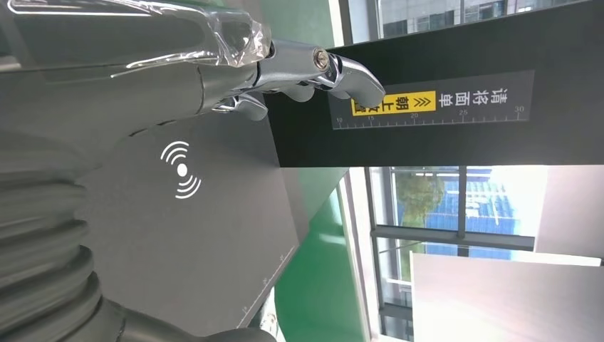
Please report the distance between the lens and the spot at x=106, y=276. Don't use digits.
Two hundred thirty-four millimetres
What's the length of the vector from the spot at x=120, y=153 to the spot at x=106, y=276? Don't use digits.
Ninety-eight millimetres
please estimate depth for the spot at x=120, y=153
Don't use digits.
Two hundred fifty-one millimetres
